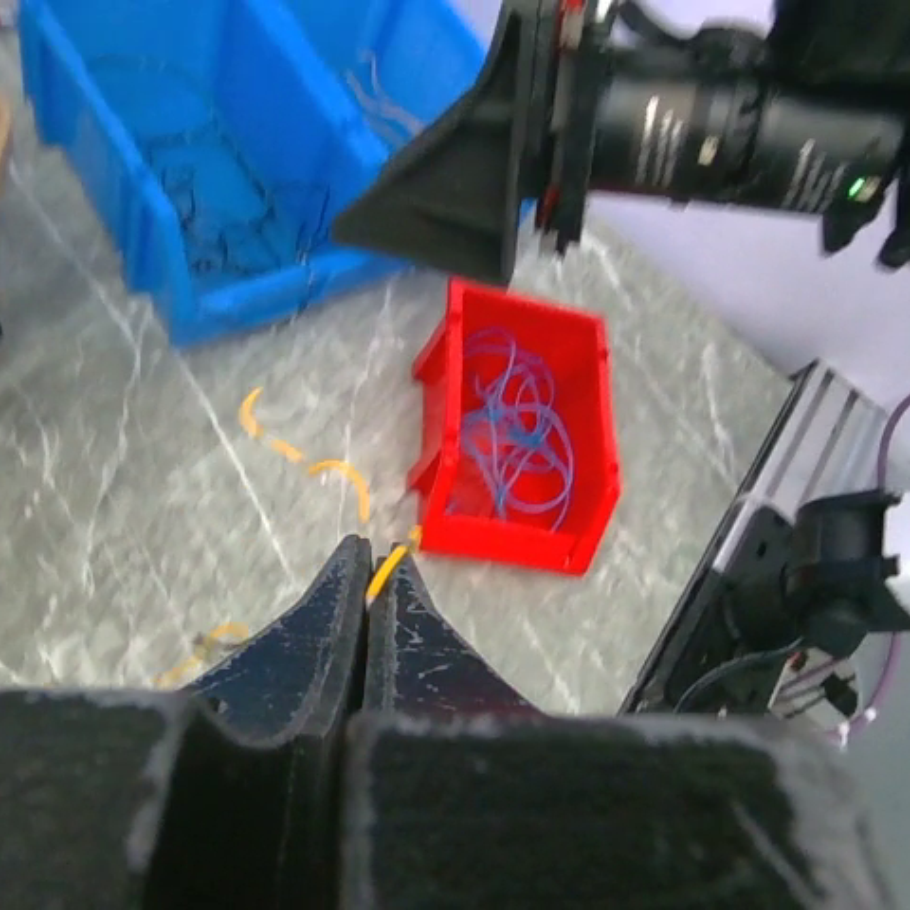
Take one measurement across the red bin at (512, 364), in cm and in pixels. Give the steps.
Real size ≈ 18.5 cm
Edges: (509, 564), (523, 296)
Size in pixels = sqrt((523 - 509)^2 + (564 - 296)^2) = 268 px
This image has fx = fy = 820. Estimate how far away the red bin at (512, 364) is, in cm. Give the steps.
Distance = focal length * real size / size in pixels = 820 * 18.5 / 268 = 56.6 cm
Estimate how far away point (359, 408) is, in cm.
57.8
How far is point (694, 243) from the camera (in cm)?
74.8
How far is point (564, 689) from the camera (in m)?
0.542
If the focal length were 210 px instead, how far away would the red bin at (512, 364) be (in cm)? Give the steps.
Distance = focal length * real size / size in pixels = 210 * 18.5 / 268 = 14.5 cm
